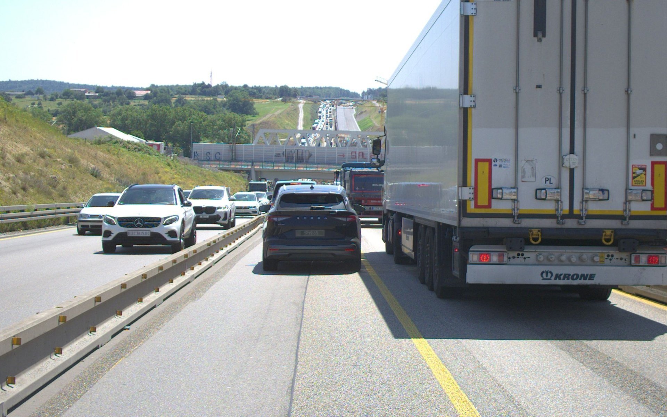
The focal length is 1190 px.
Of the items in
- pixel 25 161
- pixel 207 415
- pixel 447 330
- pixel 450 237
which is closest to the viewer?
pixel 207 415

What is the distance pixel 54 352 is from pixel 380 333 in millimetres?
4326

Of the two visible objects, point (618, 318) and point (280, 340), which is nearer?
point (280, 340)

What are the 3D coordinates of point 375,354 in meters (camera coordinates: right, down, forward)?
(0.41, 1.38, 11.04)

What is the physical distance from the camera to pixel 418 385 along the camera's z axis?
9.25 m

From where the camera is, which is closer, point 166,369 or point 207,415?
point 207,415

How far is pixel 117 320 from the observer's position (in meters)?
12.1

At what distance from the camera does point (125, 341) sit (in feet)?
38.6

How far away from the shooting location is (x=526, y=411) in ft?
27.1

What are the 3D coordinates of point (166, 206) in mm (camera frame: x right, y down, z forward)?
(-4004, 65, 28958)

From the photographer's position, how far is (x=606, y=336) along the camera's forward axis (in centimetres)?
1263

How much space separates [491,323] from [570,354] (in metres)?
2.49

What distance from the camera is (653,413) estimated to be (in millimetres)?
8270

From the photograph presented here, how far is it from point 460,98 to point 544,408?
255 inches

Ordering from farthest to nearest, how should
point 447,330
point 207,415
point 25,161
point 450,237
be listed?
point 25,161, point 450,237, point 447,330, point 207,415

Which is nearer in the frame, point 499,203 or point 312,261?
point 499,203

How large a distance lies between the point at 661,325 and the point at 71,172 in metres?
69.2

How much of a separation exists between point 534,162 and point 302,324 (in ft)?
10.3

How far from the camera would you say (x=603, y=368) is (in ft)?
33.8

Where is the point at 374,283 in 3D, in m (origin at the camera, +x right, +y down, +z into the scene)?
(0.70, 1.27, 19.42)

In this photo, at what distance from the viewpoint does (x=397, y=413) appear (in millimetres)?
8086

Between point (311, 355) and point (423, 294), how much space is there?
6.63 meters

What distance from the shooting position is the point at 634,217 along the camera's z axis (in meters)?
13.1
